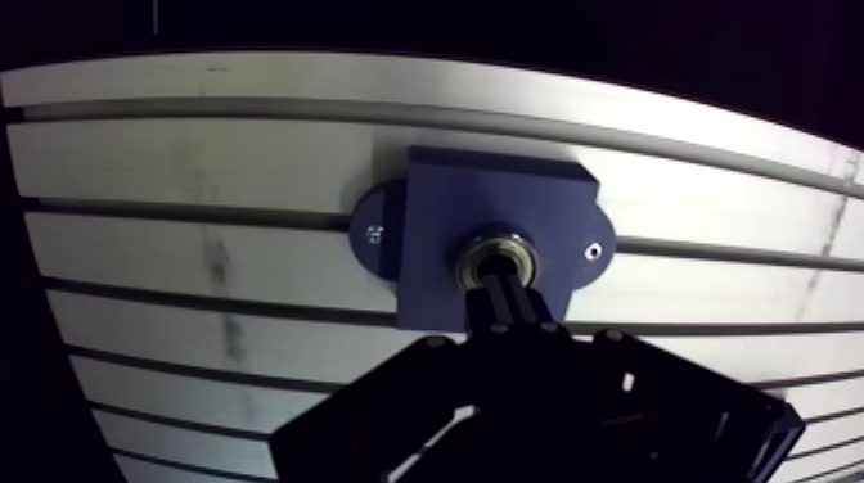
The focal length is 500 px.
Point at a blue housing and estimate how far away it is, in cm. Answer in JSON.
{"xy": [450, 199], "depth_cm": 18.6}
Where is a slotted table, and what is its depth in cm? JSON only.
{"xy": [193, 154], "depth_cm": 20.1}
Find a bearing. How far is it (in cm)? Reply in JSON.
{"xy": [495, 240], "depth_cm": 18.6}
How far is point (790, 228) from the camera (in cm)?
21.7
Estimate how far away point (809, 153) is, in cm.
19.7
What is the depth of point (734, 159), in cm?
20.6
